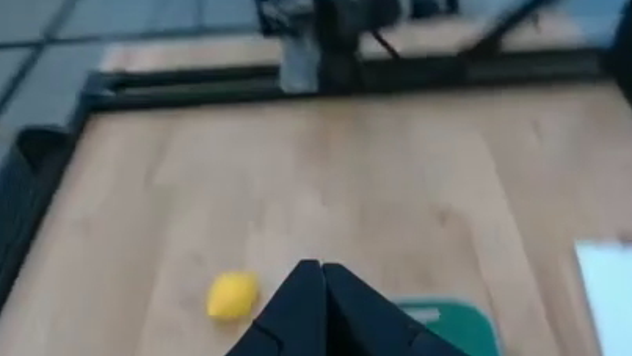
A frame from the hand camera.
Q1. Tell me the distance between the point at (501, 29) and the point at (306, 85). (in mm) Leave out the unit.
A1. 252

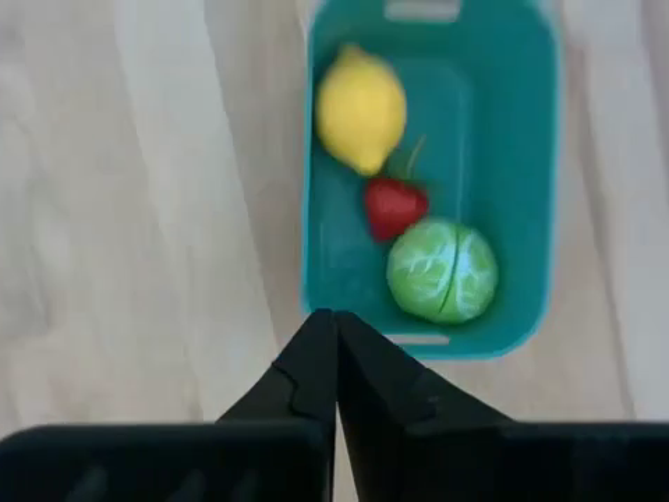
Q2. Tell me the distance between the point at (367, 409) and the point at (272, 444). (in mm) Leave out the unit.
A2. 44

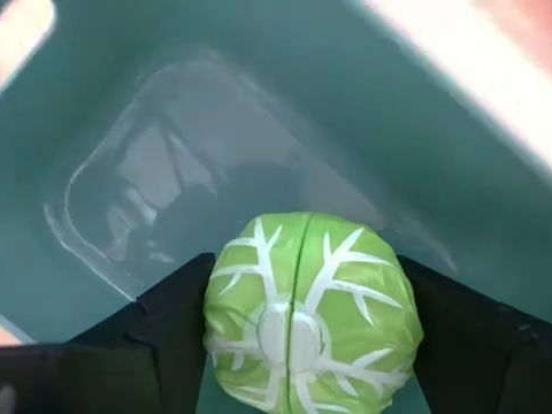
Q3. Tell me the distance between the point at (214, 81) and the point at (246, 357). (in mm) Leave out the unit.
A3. 86

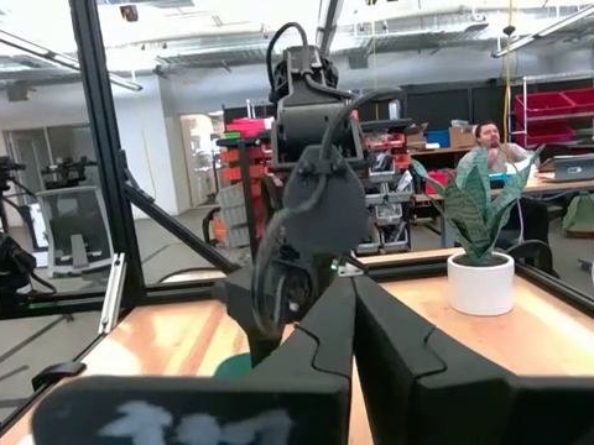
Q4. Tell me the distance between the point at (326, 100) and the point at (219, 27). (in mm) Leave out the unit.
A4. 4541

